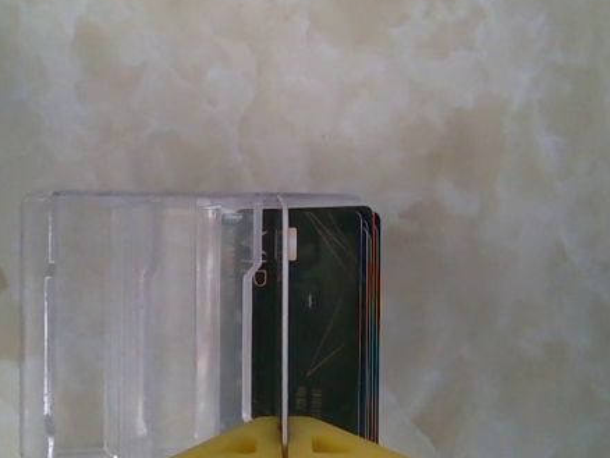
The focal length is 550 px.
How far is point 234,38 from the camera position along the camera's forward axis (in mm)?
235

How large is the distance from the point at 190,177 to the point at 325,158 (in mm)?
60

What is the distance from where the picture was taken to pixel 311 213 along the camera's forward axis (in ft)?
0.593

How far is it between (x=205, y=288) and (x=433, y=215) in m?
0.111

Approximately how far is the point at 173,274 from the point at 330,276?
78mm

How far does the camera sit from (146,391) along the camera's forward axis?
0.221 m

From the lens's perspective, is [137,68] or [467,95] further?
[467,95]

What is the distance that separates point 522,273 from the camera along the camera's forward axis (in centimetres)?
27.1

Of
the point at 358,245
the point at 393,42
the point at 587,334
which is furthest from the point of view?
the point at 587,334

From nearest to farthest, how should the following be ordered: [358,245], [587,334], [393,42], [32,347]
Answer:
[358,245] < [32,347] < [393,42] < [587,334]

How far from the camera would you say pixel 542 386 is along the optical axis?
27.3cm

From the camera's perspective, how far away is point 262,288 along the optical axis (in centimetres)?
18.1

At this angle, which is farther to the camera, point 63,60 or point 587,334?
point 587,334

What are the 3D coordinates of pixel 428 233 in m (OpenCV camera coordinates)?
(0.057, 0.002, 0.258)

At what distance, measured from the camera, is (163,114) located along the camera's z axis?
0.226 m

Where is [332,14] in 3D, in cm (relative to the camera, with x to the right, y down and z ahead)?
(1.2, -9.6, 24.7)

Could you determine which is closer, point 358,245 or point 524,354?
point 358,245

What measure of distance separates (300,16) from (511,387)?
201 millimetres

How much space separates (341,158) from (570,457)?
0.190 metres

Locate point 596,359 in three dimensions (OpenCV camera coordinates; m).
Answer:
(0.148, 0.067, 0.282)

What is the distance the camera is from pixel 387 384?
251mm

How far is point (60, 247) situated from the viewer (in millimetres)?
214

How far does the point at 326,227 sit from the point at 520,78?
15.4 cm
